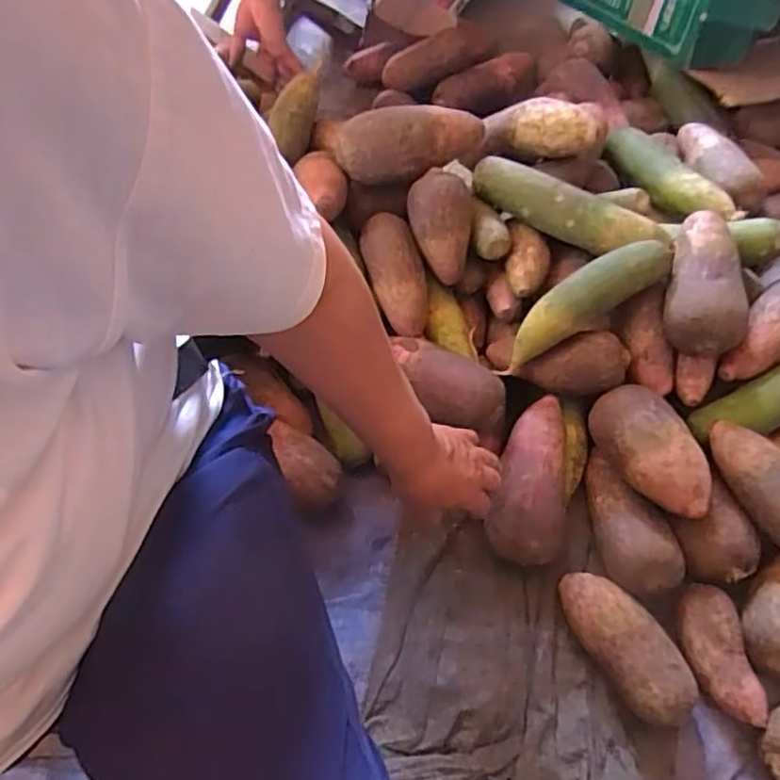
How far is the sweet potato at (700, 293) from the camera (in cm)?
71.0
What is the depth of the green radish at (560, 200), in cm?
75.2
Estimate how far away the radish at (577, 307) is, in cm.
71.0
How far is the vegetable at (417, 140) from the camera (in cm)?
75.3
